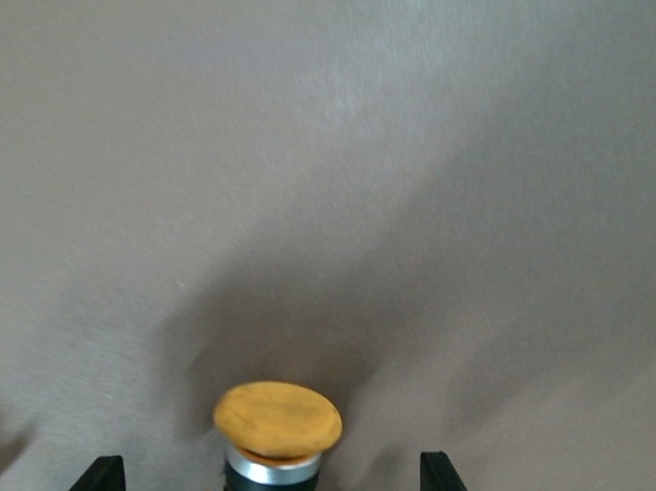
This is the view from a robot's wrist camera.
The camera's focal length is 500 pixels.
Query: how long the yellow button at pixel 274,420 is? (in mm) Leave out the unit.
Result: 38
